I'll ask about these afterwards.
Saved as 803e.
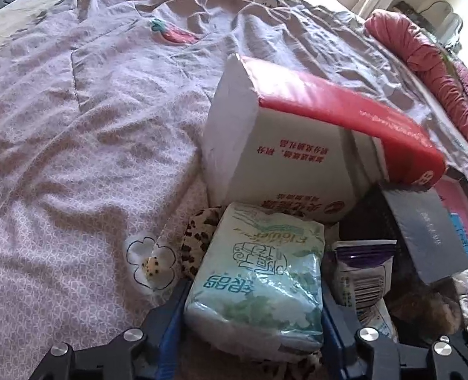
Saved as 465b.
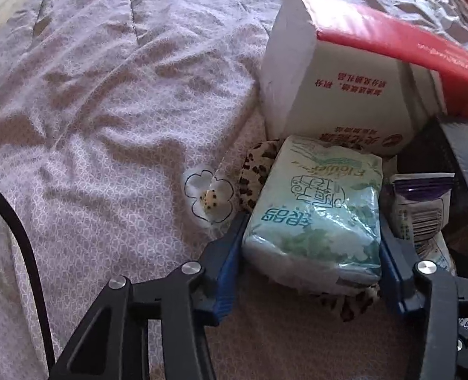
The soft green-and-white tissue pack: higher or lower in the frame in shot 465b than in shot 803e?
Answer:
higher
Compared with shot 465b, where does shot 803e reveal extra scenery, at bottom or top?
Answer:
top
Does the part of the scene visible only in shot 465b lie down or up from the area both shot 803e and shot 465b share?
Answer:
down
